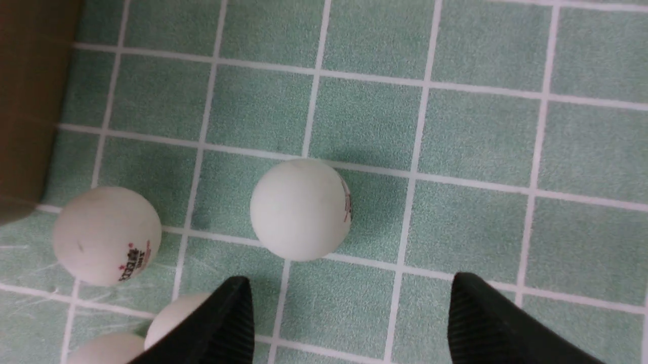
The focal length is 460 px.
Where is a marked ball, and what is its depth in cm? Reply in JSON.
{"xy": [107, 234], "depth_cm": 17.3}
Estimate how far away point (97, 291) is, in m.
0.21
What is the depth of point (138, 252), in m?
0.18
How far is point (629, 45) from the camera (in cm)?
18.6
